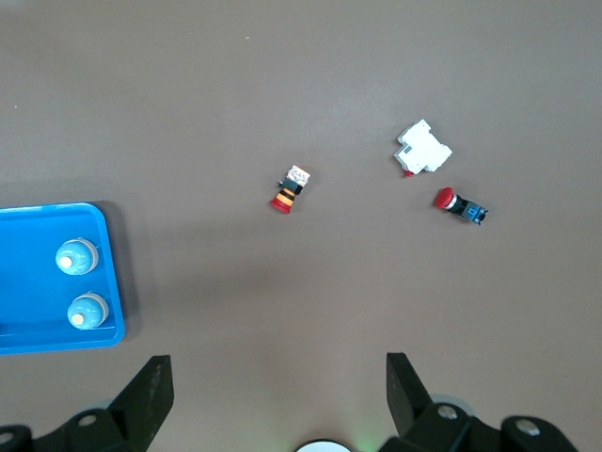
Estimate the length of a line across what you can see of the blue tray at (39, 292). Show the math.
Actual size ≈ 26.6 cm
Opposite edges: (52, 204), (63, 350)
Size in the image = √((63 - 52)² + (350 - 204)²) = 146 px
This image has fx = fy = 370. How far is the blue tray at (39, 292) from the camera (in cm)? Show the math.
Depth = focal length · actual size / size in the image = 370 · 26.6 / 146 = 67.4 cm
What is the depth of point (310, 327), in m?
0.674
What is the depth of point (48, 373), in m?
0.697
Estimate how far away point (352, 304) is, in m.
0.665
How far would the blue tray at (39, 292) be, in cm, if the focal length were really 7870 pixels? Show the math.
Depth = focal length · actual size / size in the image = 7870 · 26.6 / 146 = 1433.8 cm
